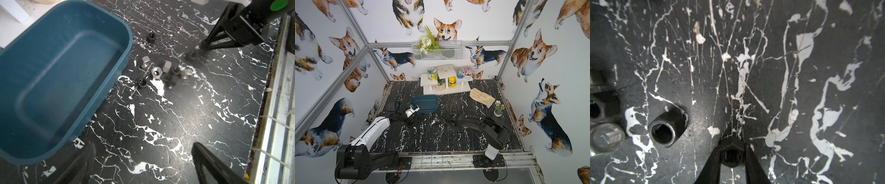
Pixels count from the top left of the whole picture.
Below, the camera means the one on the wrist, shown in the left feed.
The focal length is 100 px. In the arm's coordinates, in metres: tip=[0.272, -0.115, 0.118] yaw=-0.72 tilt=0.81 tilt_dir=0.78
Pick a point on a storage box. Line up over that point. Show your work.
Storage box: at (47, 79)
Going straight down, the gripper lands at: (140, 137)
Offset right in the picture ≈ -0.194 m
Offset up in the picture ≈ 0.104 m
Picture right, in the arm's axes = (cos(yaw), sin(yaw)) = (cos(-0.72), sin(-0.72)) = (0.752, -0.659)
Picture up, in the arm's axes = (-sin(yaw), cos(yaw)) = (0.659, 0.752)
Move = offset right × picture right + offset up × picture up = -0.194 × (0.752, -0.659) + 0.104 × (0.659, 0.752) = (-0.077, 0.206) m
Target = tip + move = (0.272, -0.115) + (-0.077, 0.206) = (0.195, 0.091) m
Length of the move = √((-0.077)² + 0.206²) = 0.220 m
Lined up to begin with (within 0.02 m)? 0.220 ≥ 0.02, so no
